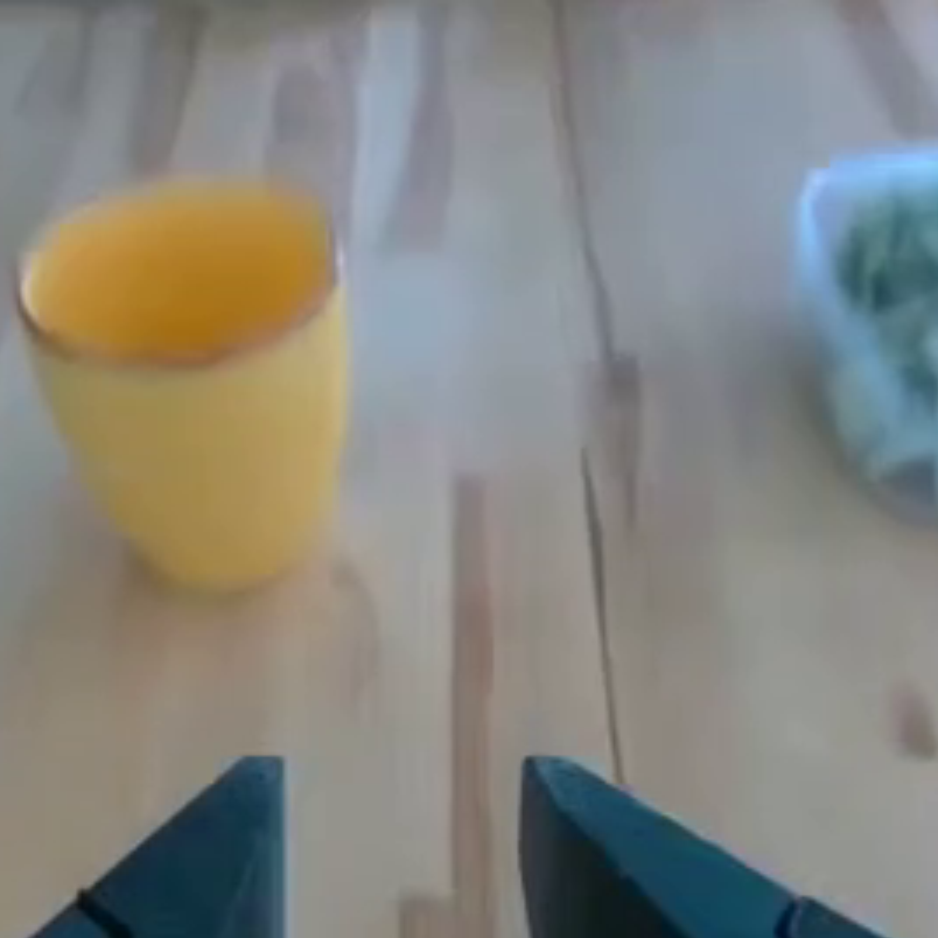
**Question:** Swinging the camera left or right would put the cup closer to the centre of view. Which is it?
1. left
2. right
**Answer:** 1.

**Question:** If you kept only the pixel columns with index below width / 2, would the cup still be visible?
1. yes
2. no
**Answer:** 1.

